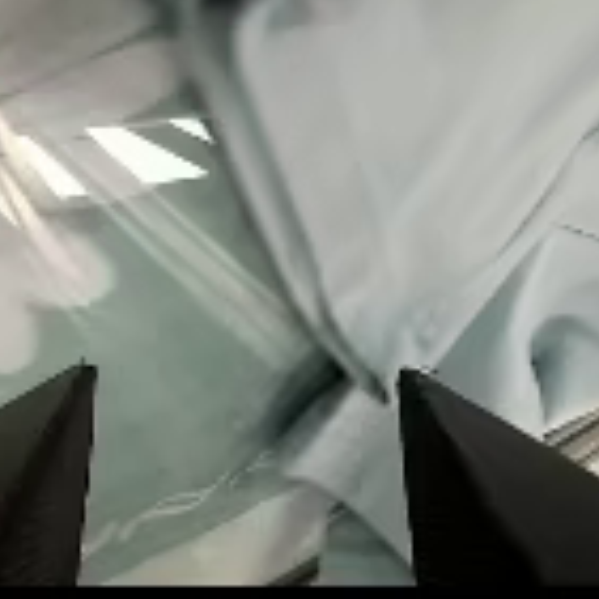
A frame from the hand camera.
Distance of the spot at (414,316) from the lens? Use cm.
29.8 cm
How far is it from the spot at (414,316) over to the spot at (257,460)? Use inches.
2.4 in
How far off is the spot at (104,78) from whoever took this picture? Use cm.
16.8 cm
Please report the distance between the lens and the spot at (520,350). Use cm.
36.2 cm
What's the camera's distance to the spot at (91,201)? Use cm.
18.4 cm
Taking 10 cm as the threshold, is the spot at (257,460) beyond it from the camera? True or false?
True
